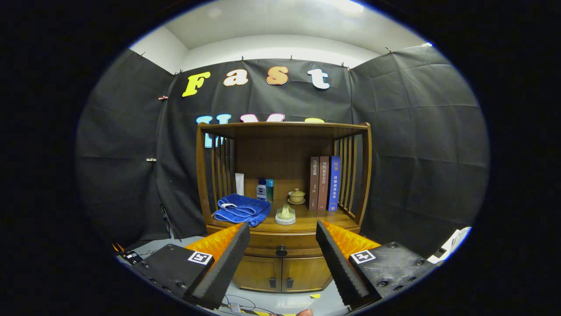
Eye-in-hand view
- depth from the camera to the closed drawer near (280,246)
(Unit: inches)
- 16 in.
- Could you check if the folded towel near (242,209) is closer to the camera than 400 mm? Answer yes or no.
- No.
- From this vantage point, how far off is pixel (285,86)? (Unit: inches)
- 44 in.
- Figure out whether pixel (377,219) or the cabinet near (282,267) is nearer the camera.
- The cabinet near (282,267).
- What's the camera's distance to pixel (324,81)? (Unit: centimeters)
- 114 cm.
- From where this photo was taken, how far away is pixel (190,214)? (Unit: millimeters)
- 1099 mm.
